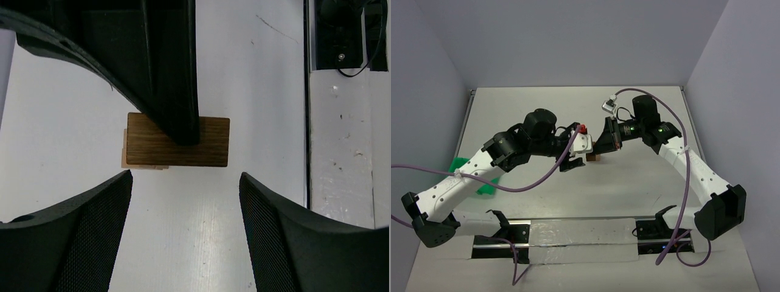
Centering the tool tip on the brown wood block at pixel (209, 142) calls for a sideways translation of 15 mm right.
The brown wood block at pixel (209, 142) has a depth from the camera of 139 mm.
